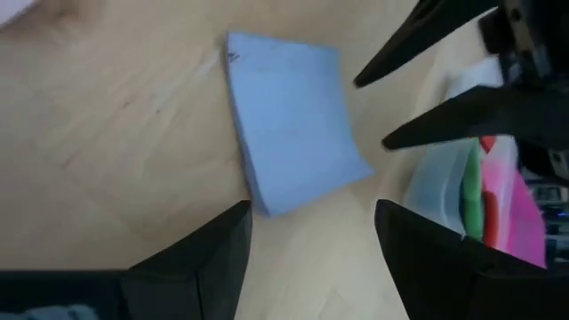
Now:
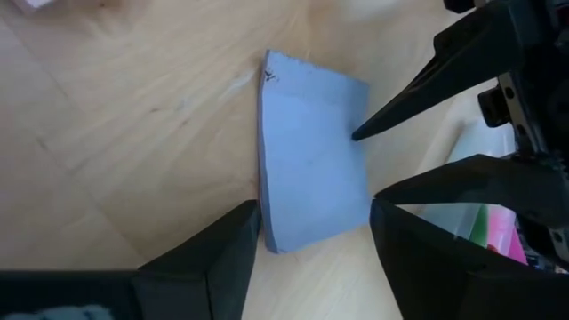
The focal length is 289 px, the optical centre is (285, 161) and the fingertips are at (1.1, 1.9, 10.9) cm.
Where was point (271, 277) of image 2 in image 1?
[266, 238]
